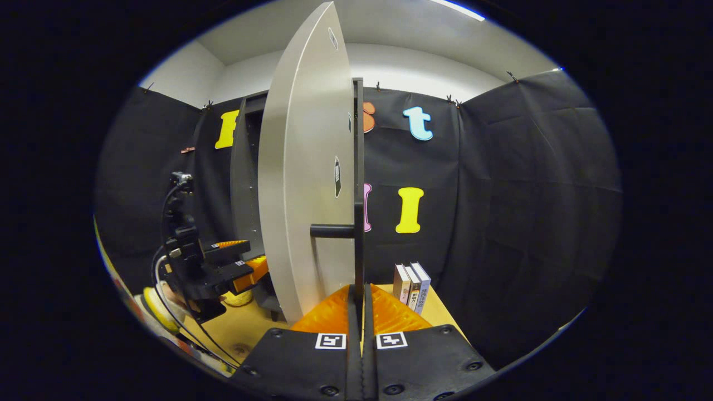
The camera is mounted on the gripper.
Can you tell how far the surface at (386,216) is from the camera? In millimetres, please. about 935 millimetres
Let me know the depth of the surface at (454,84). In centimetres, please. about 86.1 centimetres
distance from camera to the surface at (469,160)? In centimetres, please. about 84.4 centimetres
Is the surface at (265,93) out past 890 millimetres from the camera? no
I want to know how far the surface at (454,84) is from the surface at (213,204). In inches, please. about 72.1 inches
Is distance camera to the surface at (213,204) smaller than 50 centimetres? no
